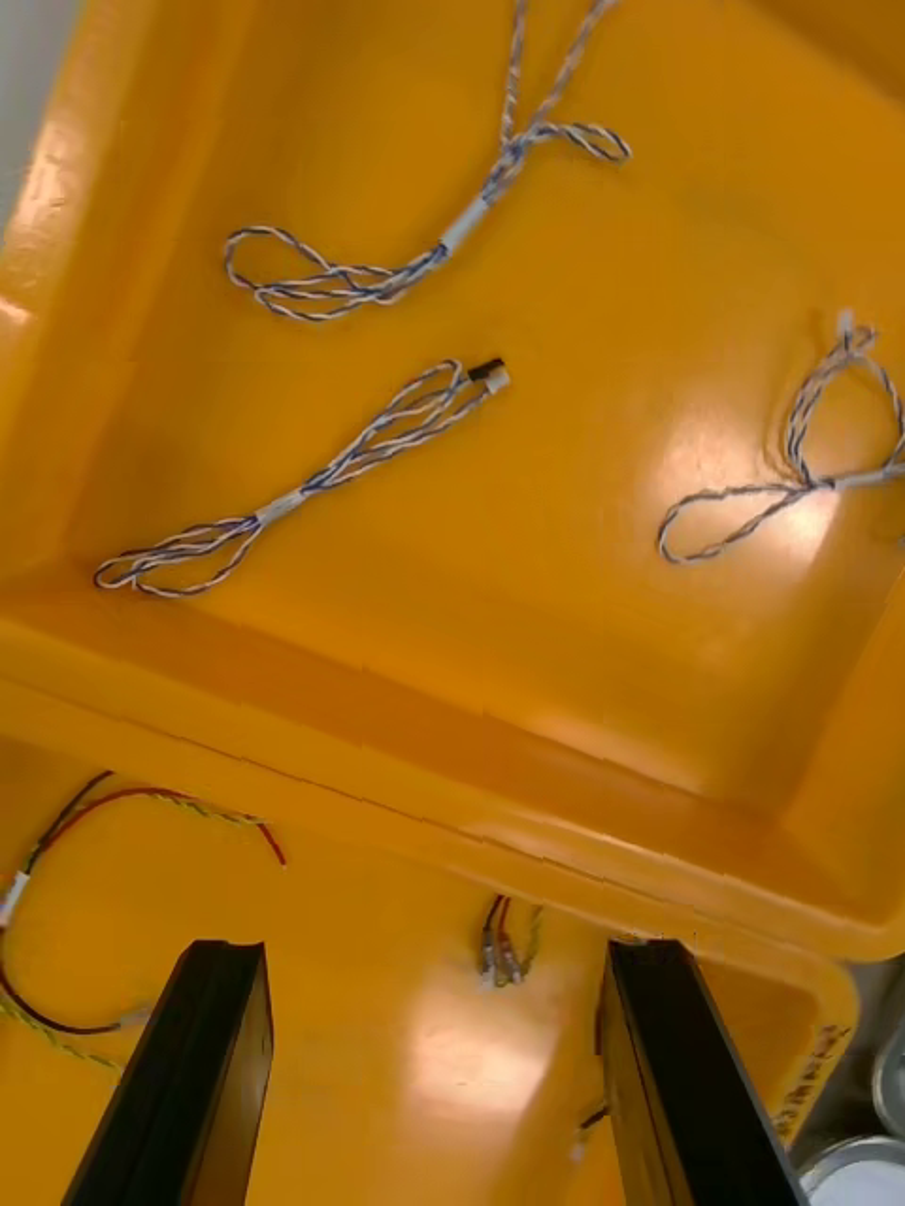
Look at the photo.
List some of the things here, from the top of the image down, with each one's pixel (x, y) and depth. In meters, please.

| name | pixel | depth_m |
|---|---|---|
| twisted blue white cable | [334, 291] | 0.246 |
| twisted blue white cable | [853, 347] | 0.277 |
| twisted blue white cable | [442, 396] | 0.260 |
| yellow plastic bin | [474, 645] | 0.281 |
| red black wire | [500, 963] | 0.305 |
| yellow plastic bin | [398, 1078] | 0.312 |

